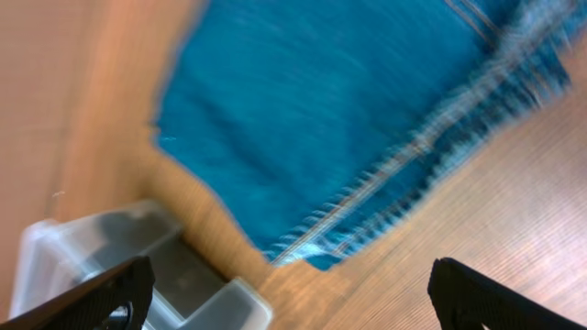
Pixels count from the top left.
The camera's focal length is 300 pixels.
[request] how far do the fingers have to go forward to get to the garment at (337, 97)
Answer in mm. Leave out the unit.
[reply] 174
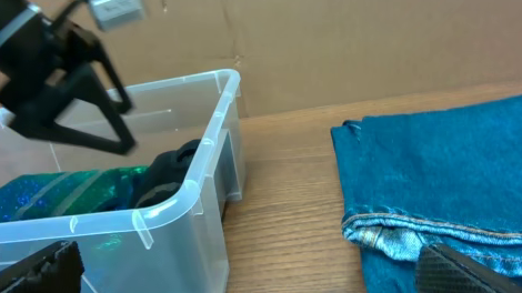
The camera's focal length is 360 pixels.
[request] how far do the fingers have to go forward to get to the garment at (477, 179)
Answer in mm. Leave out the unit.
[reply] 195
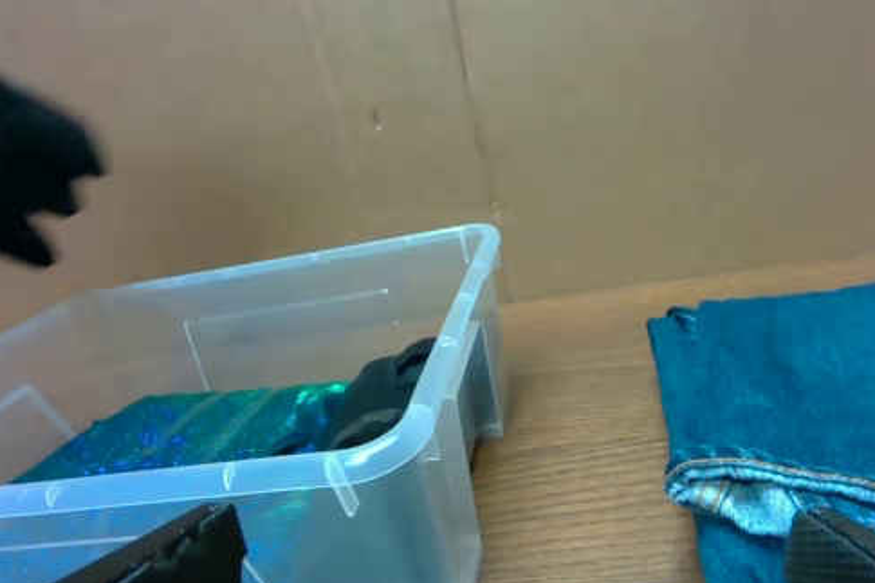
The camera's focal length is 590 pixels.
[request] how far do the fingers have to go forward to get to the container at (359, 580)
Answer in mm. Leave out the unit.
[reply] 112
